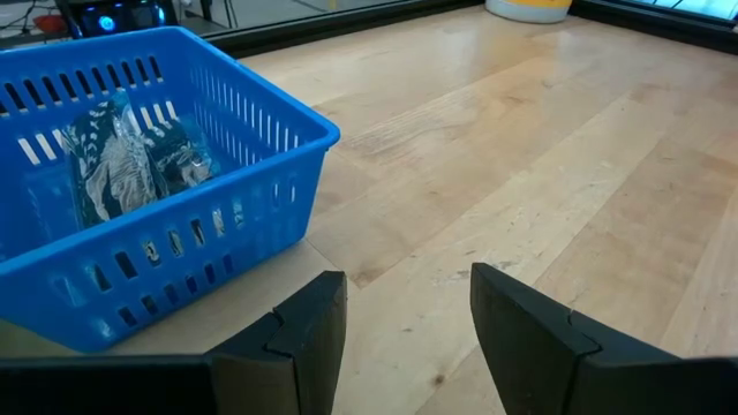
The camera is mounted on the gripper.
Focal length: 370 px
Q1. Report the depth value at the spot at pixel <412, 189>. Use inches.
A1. About 8.0 in.

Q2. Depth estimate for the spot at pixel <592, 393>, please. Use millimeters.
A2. About 56 mm.

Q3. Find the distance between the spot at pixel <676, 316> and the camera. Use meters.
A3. About 0.151 m.

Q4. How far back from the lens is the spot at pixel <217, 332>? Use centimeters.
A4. About 13.5 cm.

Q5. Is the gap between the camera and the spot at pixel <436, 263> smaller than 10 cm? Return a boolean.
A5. False

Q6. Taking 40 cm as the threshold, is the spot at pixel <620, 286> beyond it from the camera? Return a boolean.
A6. False

